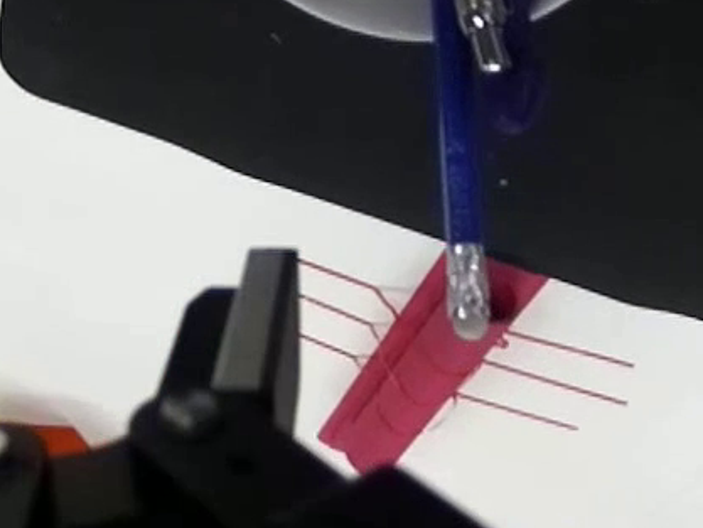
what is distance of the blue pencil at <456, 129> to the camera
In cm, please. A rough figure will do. Depth: 25 cm.
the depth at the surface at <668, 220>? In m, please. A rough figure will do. 0.44 m from the camera.
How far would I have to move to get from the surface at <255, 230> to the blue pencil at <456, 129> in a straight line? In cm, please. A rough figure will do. Approximately 26 cm.
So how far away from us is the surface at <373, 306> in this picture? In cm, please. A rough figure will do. Approximately 53 cm.
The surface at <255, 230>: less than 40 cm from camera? no
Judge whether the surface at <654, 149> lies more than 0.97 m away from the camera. no
